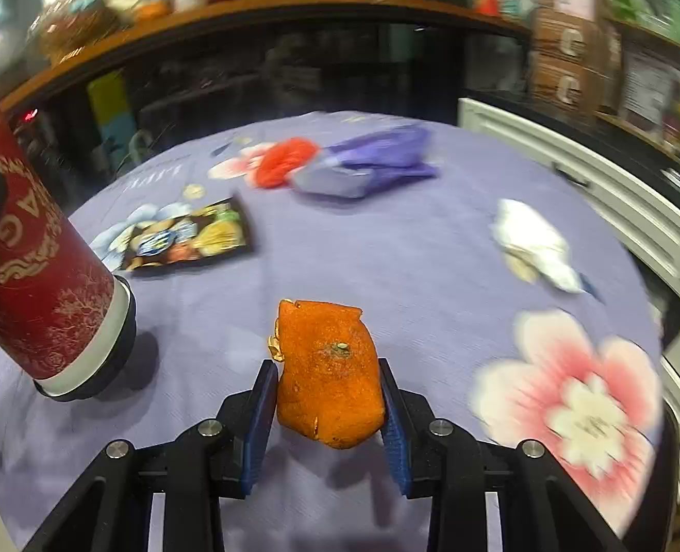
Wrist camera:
What's the camera depth reading for the point at column 469, row 106, in inches? Number only.
29.7
Distance between the point at column 473, row 248 and the point at column 469, row 106 please
Report lengths in inches. Number only.
28.7
is the point at column 330, row 466 more distant from the lens than the point at column 494, row 307
(yes/no)
No.
how far apart the point at column 494, row 307 and the point at column 330, row 466
Report lengths in inches. Number only.
5.9
Tell me which of the point at column 65, row 247 and the point at column 243, row 212 is more distant from the lens.
point at column 243, row 212
Estimate the true distance between the point at column 243, row 212 and the point at column 208, row 172. Report lengths in inches. Number only.
7.2
Work out how far the point at column 208, row 172 is from the camera's viewpoint. Report lengths in inches. Number only.
16.2
Depth reading at the point at column 473, row 248, in inches? Number only.
9.8
